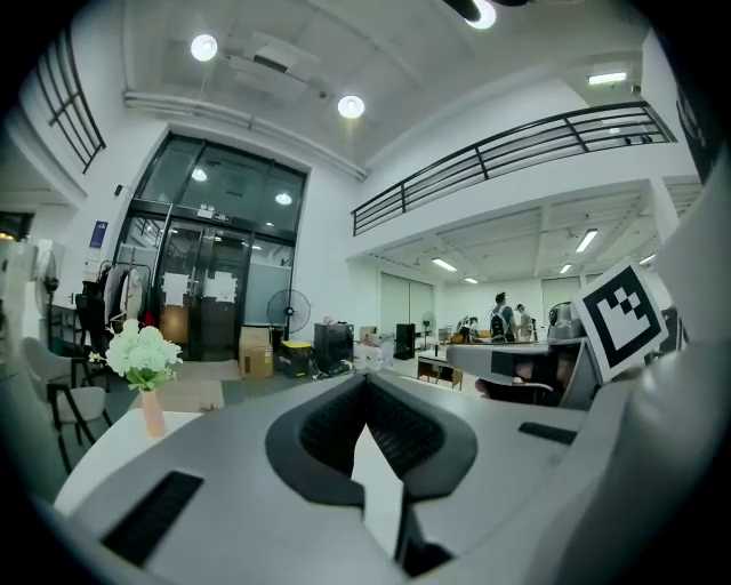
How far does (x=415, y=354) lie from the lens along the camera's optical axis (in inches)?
220.80

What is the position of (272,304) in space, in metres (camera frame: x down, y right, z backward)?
(0.331, -1.965, -3.499)

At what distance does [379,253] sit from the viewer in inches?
192.94

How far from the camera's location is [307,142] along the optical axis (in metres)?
3.470

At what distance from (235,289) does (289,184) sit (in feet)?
9.853

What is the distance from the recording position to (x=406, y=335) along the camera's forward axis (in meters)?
5.244

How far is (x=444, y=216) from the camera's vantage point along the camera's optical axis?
2.604 m

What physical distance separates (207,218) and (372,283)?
4.446 metres

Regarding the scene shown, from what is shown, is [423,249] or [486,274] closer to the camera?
[423,249]

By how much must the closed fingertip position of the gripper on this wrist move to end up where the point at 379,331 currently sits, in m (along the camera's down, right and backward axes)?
(1.269, 0.499, -5.148)

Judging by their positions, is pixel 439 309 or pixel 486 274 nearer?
pixel 486 274

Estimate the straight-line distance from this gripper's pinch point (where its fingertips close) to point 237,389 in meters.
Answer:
2.913

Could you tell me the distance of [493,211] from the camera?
205.8 centimetres

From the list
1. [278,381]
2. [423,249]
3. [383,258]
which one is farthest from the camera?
[383,258]

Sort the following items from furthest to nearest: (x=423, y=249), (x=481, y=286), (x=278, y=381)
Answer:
(x=481, y=286), (x=423, y=249), (x=278, y=381)

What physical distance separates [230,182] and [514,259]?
7744 mm

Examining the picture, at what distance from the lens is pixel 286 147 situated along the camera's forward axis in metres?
3.548

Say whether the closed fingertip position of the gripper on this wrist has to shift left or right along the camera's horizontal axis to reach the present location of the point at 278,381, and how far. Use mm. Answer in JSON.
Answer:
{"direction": "left", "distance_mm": 1407}

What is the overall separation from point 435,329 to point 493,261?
149.21 inches

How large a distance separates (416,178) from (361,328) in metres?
3.968

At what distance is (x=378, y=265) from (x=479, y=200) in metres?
3.504

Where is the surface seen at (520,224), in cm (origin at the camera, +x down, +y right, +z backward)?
(-119.5, 289.0, -244.4)

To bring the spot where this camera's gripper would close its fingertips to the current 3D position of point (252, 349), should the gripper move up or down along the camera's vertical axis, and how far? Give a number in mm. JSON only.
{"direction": "down", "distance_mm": 928}

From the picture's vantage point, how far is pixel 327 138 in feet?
12.382

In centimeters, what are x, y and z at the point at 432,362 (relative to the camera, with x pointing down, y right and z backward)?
(115.4, 107.9, -249.6)

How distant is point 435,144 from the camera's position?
300.7 cm

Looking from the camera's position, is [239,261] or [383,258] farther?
[383,258]
